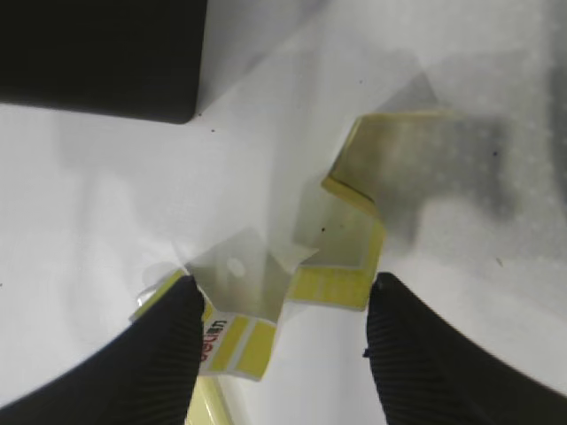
- pixel (149, 142) z-depth: 15.8 cm.
- pixel (308, 125) z-depth: 14.9 cm.
- pixel (530, 262) z-depth: 14.4 cm.
- pixel (538, 87) z-depth: 13.7 cm.
- pixel (339, 27) z-depth: 14.4 cm.
- pixel (503, 48) z-depth: 13.7 cm.
- depth to pixel (358, 140): 14.7 cm.
- 3D distance between pixel (308, 125) and pixel (503, 48): 6.5 cm.
